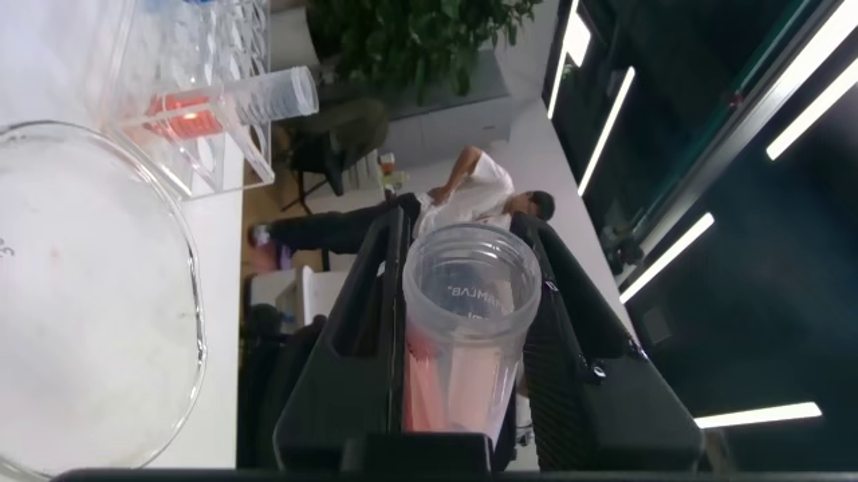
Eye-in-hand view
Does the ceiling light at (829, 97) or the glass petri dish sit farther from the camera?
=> The ceiling light
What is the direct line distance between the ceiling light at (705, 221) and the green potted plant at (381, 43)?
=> 3.338 m
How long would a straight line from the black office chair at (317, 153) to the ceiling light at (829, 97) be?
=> 3.237 m
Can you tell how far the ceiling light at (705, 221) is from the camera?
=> 4.004 m
